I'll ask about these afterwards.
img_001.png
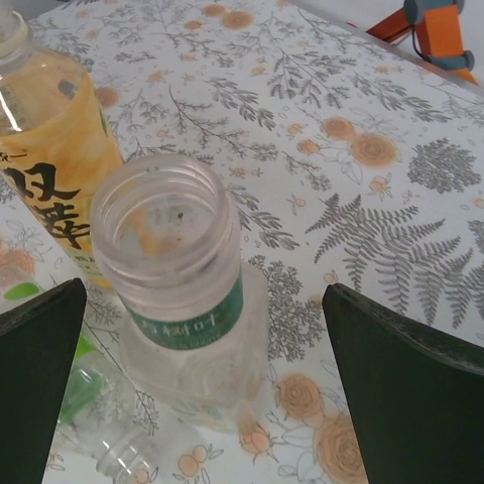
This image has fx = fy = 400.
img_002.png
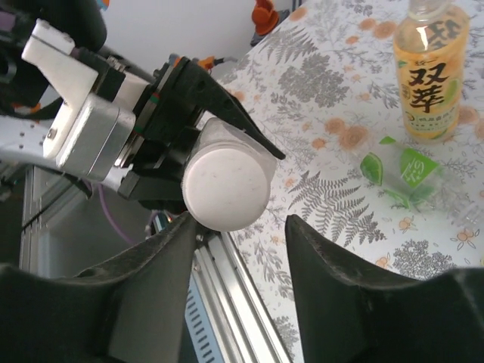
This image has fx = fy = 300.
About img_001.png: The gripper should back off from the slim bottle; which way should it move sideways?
Right.
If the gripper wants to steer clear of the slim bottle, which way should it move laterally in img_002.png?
Left.
